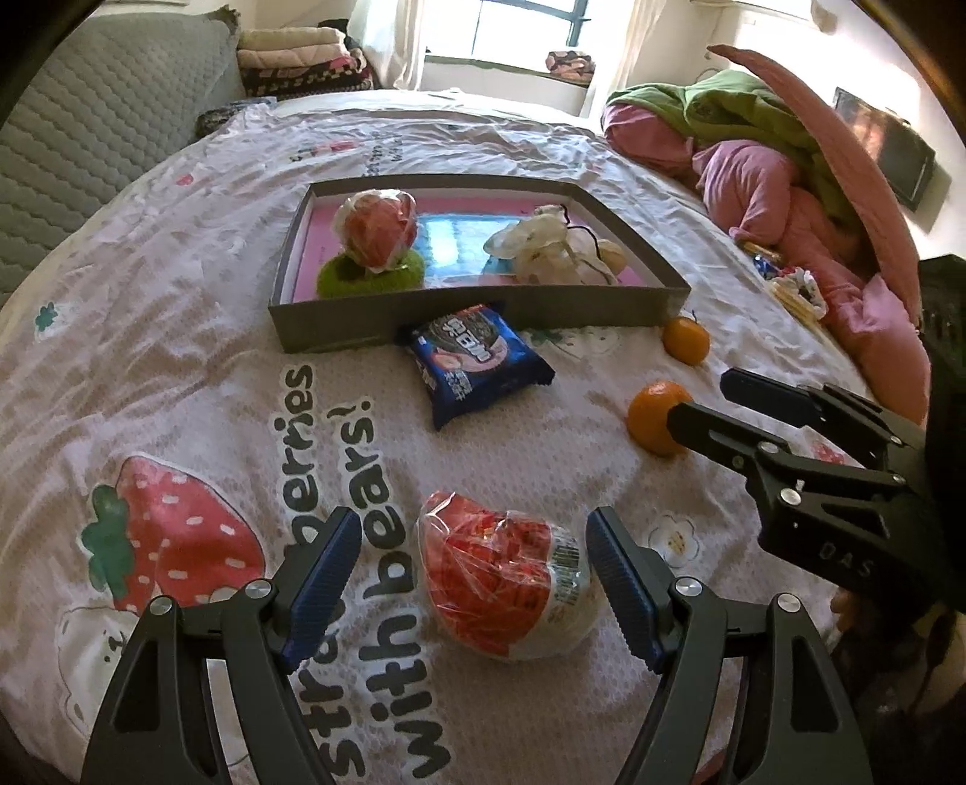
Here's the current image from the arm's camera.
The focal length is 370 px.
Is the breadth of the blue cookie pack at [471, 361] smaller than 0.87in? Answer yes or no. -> No.
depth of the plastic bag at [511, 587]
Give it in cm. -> Estimated at 9.9cm.
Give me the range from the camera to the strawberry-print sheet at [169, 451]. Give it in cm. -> The strawberry-print sheet at [169, 451] sits about 14.2cm away.
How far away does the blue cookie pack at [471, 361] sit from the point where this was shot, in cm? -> 18.8cm.
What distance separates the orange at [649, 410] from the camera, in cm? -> Around 18.2cm.
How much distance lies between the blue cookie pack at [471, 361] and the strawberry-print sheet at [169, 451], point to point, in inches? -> Somewhere around 6.6in.
